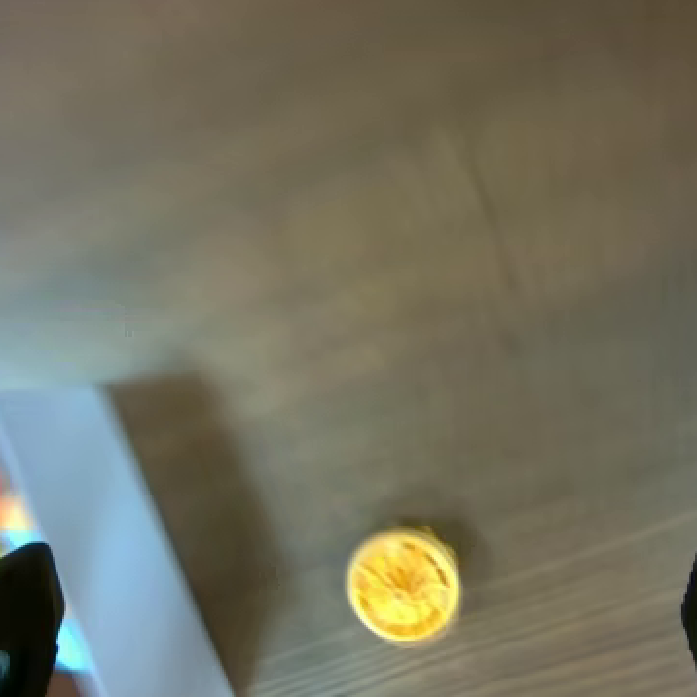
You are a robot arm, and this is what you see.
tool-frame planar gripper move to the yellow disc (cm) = right: 1.1 / down: 14.9
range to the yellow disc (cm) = 28.9
